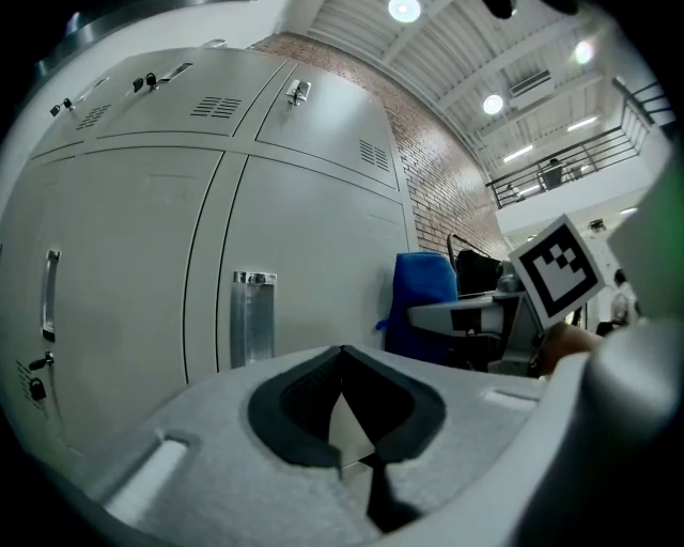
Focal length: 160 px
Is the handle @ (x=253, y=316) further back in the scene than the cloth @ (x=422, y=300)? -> No.
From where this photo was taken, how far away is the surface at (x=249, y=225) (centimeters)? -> 15.5 centimeters.
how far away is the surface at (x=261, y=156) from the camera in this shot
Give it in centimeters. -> 17.2 centimeters.
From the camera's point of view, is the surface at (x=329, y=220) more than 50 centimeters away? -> No.
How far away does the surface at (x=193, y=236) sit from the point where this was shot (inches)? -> 5.0 inches.
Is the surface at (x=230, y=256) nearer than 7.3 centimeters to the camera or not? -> No.
